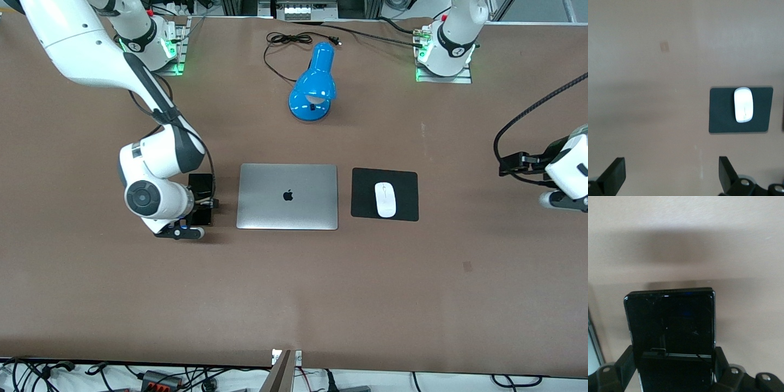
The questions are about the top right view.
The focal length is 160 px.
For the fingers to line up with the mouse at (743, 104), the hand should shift 203 mm right.
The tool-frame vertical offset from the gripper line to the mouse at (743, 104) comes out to 17 mm up.
